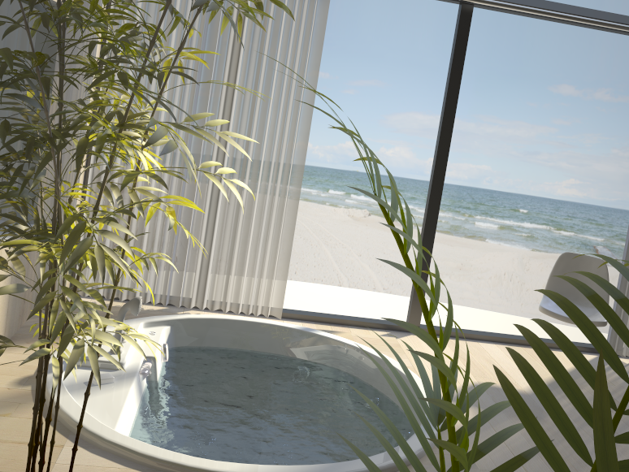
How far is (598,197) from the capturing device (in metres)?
14.3

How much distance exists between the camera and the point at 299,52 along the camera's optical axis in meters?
4.06

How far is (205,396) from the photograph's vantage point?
313cm

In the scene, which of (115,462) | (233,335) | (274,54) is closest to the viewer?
(115,462)

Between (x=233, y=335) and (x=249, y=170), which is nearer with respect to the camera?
(x=233, y=335)

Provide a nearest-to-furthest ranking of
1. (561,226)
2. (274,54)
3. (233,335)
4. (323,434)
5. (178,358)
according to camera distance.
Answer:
(323,434)
(178,358)
(233,335)
(274,54)
(561,226)

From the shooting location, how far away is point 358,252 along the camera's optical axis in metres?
15.0

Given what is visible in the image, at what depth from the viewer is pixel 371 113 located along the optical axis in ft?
47.5

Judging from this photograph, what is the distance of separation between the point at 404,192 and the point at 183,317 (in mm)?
11454

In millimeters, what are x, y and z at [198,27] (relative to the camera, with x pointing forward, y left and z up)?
(3994, 655, 1178)

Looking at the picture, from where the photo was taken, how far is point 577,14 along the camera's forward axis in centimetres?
425

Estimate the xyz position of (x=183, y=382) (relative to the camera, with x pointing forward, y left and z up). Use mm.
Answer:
(3244, 571, -634)

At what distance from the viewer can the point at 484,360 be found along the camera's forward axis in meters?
4.23

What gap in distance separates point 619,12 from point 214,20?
12157mm

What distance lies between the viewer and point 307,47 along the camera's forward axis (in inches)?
158

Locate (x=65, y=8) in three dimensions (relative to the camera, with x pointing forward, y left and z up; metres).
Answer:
(1.57, 0.55, 0.50)

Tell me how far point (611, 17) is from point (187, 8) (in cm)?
258

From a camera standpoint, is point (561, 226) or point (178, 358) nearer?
point (178, 358)

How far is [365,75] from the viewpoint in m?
14.3

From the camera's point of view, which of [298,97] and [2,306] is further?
[298,97]

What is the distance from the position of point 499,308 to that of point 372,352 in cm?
1198

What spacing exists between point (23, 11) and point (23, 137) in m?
0.26

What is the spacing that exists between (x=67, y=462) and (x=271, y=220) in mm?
2132
